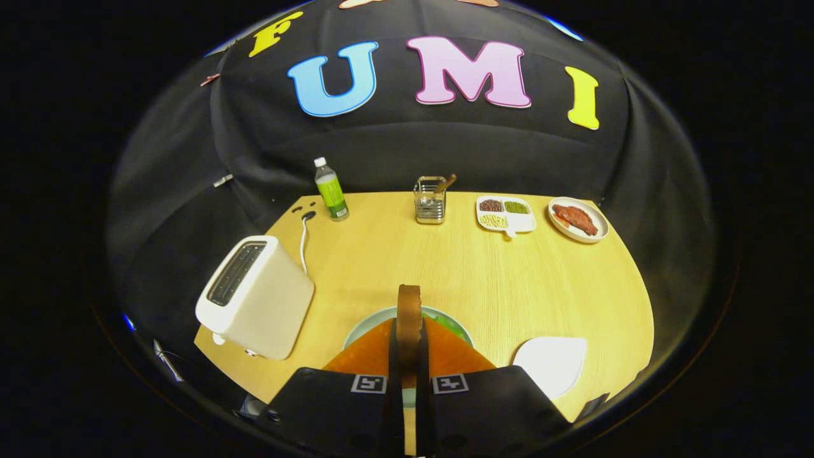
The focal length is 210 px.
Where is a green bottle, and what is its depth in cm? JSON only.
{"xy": [331, 190], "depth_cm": 53.9}
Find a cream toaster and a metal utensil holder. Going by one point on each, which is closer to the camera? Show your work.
Cream toaster: pixel (256, 296), depth ≈ 21.7 cm
Metal utensil holder: pixel (430, 200), depth ≈ 48.6 cm
Compare the depths: 21.7 < 48.6
Closer: cream toaster
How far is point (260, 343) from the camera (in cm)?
20.2
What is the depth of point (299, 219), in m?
0.645
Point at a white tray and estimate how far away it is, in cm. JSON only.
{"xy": [552, 364], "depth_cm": 20.7}
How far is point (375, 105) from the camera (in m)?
0.512
